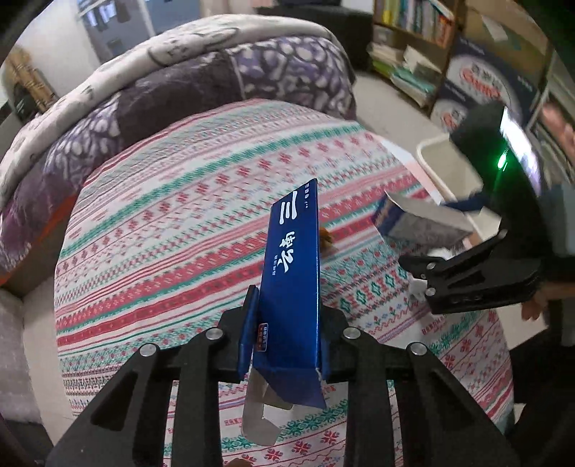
Need depth of the patterned tablecloth at (172, 230) from the camera. I need it in millimetres. Number only. 246
